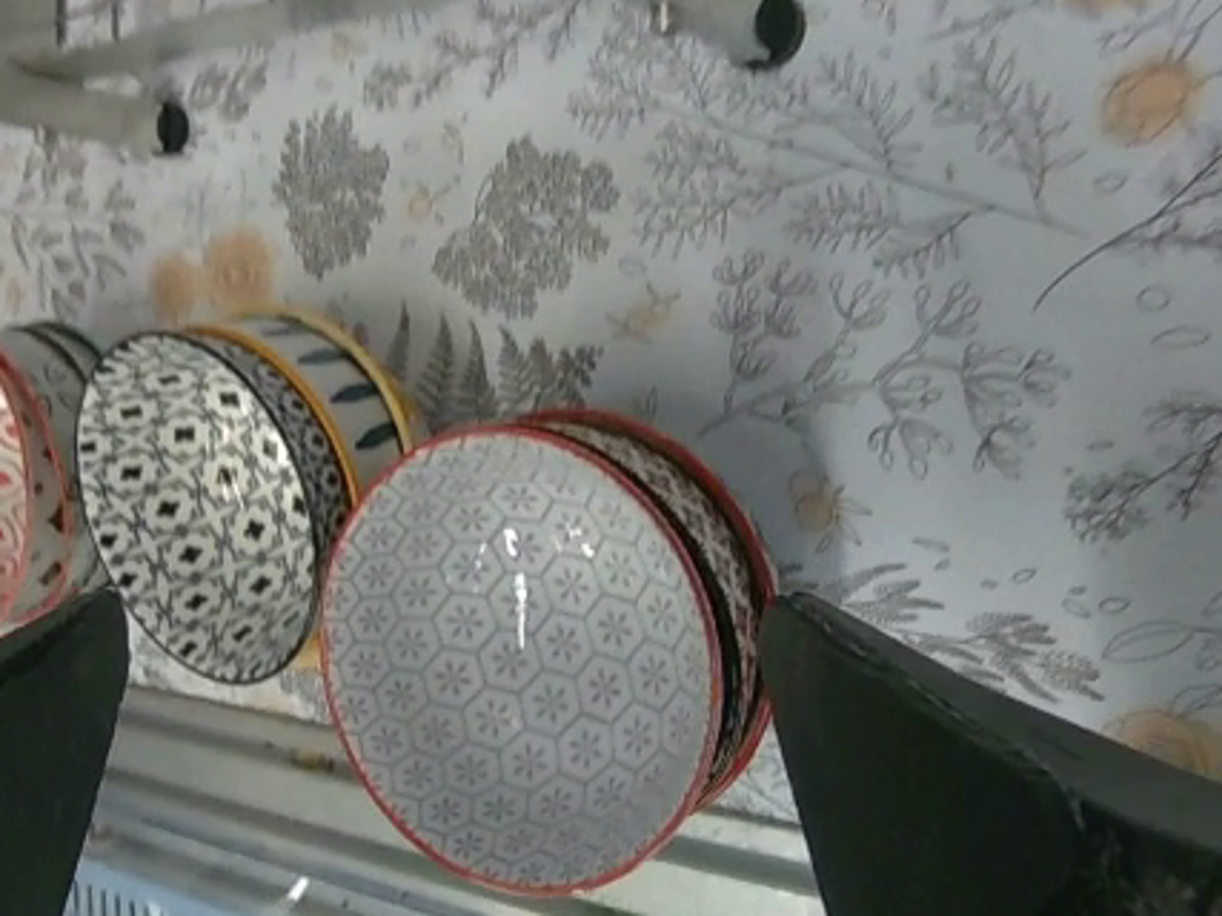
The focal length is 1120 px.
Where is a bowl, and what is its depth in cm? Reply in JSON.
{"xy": [525, 659], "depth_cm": 30.2}
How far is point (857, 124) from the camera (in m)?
0.31
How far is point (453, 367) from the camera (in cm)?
40.2
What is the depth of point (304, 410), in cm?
33.1
